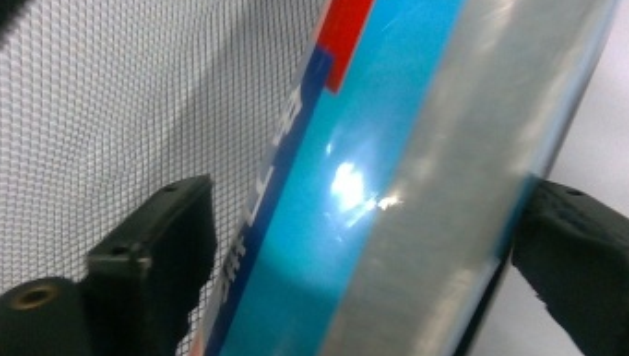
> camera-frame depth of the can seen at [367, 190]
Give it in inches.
2.6 in
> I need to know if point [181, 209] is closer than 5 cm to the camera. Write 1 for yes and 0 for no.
0
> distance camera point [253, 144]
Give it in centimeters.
20.3 cm
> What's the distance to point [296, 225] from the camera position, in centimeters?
6.8 cm
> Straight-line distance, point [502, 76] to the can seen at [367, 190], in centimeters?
2.8 cm
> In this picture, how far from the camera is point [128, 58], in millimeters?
221 mm
